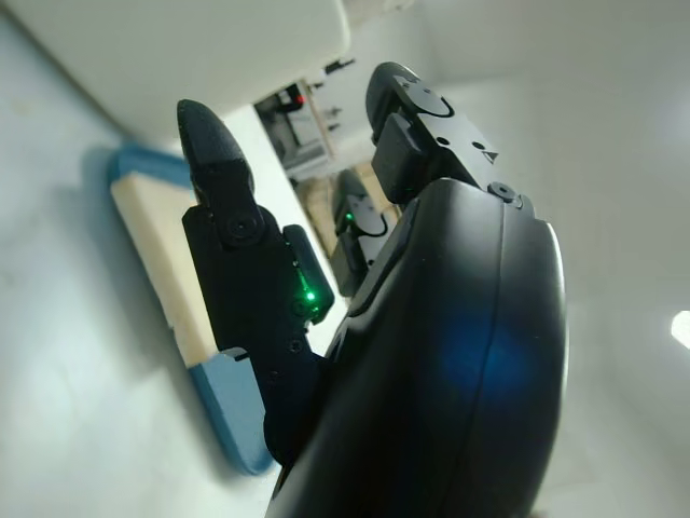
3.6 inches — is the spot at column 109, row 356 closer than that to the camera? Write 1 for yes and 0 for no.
0

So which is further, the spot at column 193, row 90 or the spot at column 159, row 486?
spot at column 193, row 90

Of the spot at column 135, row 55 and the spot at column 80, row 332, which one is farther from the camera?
spot at column 135, row 55

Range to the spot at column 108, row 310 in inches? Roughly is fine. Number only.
7

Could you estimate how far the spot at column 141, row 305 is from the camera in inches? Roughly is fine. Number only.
8

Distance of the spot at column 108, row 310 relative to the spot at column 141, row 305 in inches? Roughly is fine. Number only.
1

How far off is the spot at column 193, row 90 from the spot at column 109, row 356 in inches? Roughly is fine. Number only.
7

